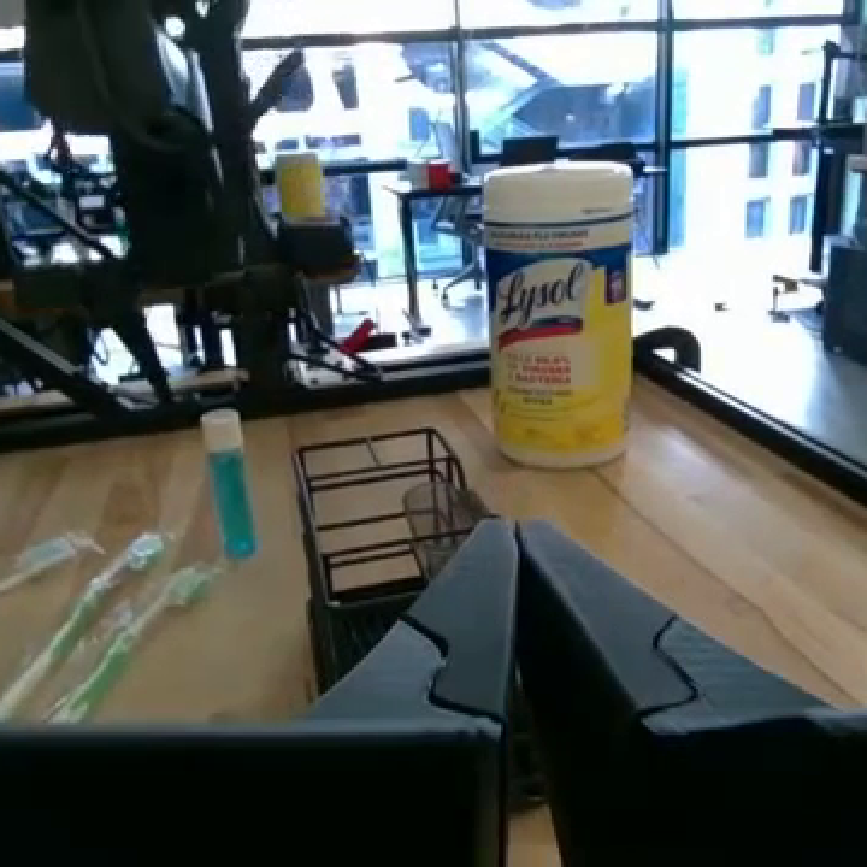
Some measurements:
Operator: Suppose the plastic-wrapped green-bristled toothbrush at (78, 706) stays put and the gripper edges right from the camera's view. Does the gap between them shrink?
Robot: no
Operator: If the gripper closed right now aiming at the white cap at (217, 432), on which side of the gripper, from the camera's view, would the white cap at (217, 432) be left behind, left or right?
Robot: left
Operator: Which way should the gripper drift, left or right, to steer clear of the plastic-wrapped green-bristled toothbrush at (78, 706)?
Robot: right
